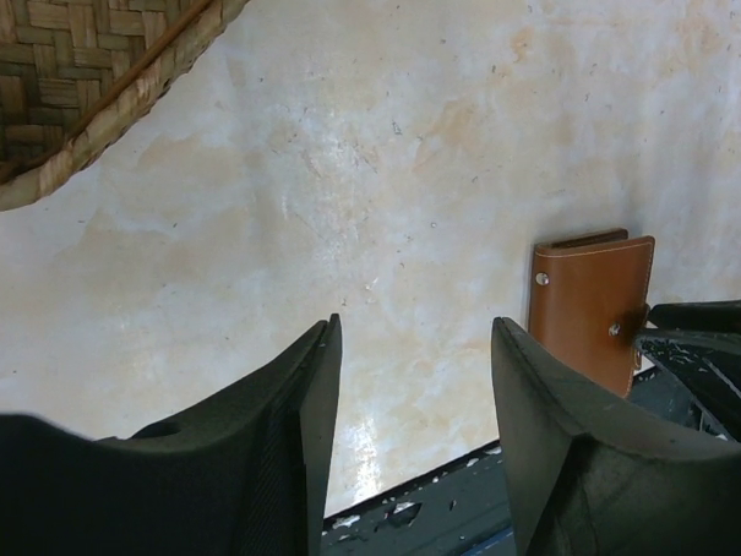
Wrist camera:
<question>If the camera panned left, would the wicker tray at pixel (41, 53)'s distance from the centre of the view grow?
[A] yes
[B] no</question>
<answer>[B] no</answer>
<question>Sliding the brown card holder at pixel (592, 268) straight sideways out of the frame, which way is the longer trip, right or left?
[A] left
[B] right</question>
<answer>[A] left</answer>
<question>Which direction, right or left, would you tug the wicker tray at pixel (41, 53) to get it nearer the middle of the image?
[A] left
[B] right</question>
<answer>[B] right</answer>
